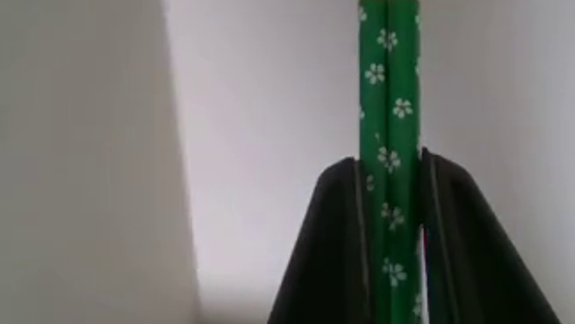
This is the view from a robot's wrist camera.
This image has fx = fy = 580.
(1) Estimate how far from the lens the surface at (453,8) is. Measure in millimeters. Number only.
Solution: 211
(2) distance the surface at (63,15) and the surface at (335,86)
Measure in millimeters. Number only.
Solution: 100
(3) When you look at this picture and think about how far things are from the camera, which would you say is nearer, the surface at (520,129) or the surface at (77,153)?
Solution: surface at (77,153)
(4) How far away does the surface at (63,15) sit from the point where this was shot (millimeters)? Number only.
Solution: 178
(5) The surface at (45,237) further away than the surface at (335,86)? (Y/N)
Solution: N
(6) Compute the norm of the vector from the surface at (520,129) to the surface at (45,237). Measure in millimeters. Number only.
Solution: 176
(7) How long would a straight line from the surface at (77,153) to the surface at (453,8) be (millimeters)? Number only.
Solution: 139
